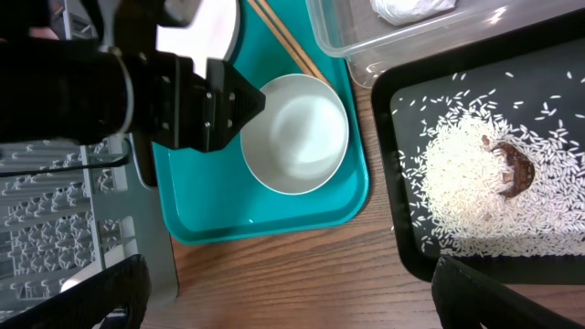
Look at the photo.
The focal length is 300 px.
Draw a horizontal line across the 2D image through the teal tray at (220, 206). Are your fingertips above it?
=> no
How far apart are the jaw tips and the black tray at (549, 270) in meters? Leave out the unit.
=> 0.253
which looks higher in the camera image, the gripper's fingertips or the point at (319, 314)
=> the gripper's fingertips
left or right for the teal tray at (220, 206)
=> left
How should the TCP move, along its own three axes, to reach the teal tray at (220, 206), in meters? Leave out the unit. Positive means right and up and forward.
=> (-0.095, -0.149, 0.268)
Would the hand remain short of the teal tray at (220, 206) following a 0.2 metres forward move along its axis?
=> yes
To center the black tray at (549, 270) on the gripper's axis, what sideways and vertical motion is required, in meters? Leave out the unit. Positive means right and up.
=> (0.205, -0.103)
